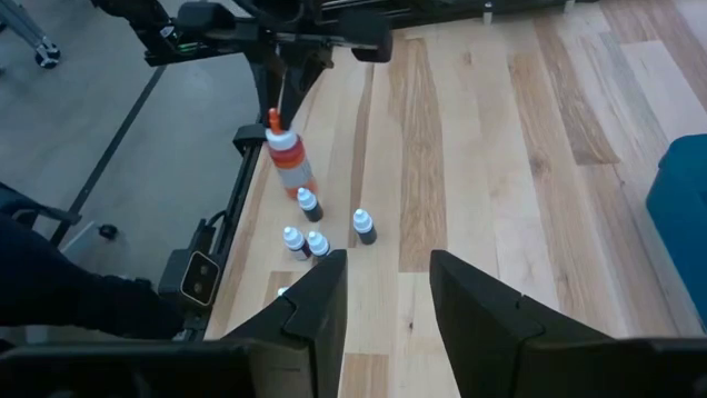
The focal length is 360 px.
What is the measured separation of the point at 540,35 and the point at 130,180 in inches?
74.59

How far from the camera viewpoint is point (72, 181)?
6.187ft

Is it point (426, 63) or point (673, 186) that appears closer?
point (673, 186)

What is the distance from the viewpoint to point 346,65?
540 mm

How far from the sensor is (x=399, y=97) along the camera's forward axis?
47.5 centimetres

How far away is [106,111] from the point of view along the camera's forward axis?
220.7cm

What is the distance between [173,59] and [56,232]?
154.4 centimetres

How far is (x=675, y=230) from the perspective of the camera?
0.281 meters

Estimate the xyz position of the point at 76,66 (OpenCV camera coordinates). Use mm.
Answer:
(-2048, -982, 2647)

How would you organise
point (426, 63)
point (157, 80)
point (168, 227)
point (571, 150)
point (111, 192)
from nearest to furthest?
point (571, 150) < point (426, 63) < point (168, 227) < point (111, 192) < point (157, 80)

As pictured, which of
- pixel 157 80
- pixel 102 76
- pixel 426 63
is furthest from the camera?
pixel 102 76

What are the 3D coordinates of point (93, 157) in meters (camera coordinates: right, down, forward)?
(-1.427, -0.229, 1.969)

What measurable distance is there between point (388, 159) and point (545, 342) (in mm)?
371

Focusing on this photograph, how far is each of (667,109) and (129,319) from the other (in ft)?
4.334

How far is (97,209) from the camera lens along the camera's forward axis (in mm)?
1723

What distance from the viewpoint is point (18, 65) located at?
286.6 centimetres

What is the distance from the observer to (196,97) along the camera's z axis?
2.081 m

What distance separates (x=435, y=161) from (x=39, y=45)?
3.476 m

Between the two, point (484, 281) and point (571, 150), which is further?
point (571, 150)

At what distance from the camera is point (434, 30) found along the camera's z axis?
1.773 feet

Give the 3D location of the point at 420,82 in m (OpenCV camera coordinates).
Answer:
(0.090, -0.155, 0.482)

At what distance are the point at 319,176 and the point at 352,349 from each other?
0.657 feet

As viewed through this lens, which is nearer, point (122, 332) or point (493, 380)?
point (493, 380)
